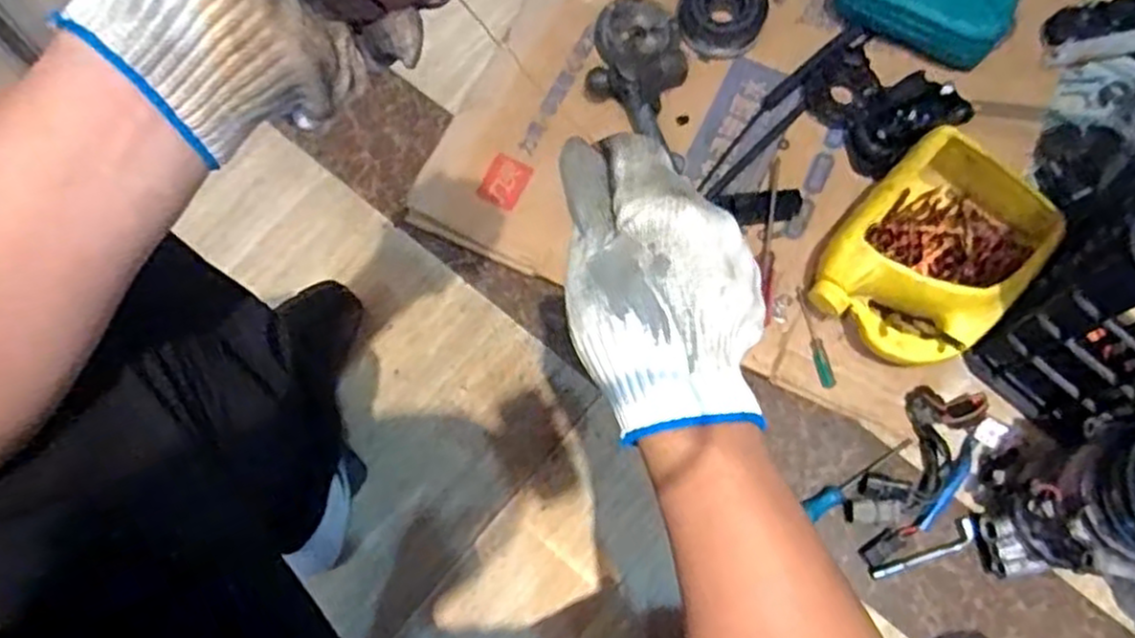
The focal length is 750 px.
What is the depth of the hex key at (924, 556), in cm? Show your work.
Endpoints: (872, 579), (976, 527)
Real size ≈ 11.9 cm
Size in the image = sqrt((976 - 872)^2 + (579 - 527)^2) = 116 px
Depth = focal length * real size / size in the image = 750 * 11.9 / 116 = 76.9 cm
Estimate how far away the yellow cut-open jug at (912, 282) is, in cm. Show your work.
Endpoints: (1006, 168), (861, 343)
Real size ≈ 23.9 cm
Size in the image = sqrt((1006 - 861)^2 + (343 - 168)^2) = 227 px
Depth = focal length * real size / size in the image = 750 * 23.9 / 227 = 79.0 cm
